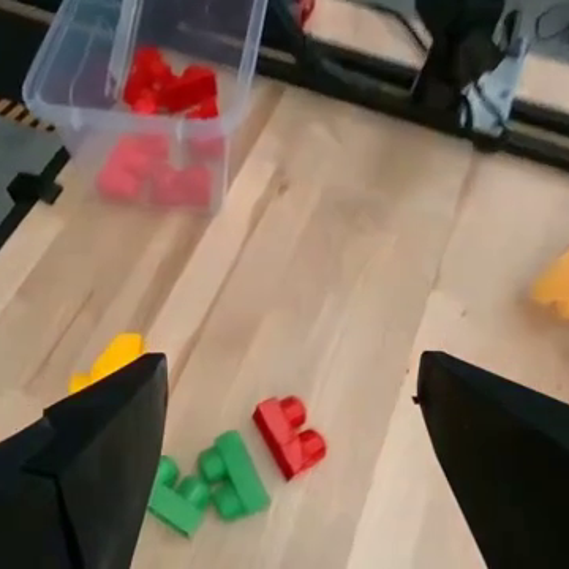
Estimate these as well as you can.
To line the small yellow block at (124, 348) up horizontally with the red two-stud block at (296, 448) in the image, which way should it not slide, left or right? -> left
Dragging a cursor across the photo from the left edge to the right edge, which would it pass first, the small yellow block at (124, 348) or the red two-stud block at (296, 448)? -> the small yellow block
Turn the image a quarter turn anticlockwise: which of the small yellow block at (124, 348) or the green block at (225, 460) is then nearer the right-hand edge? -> the green block
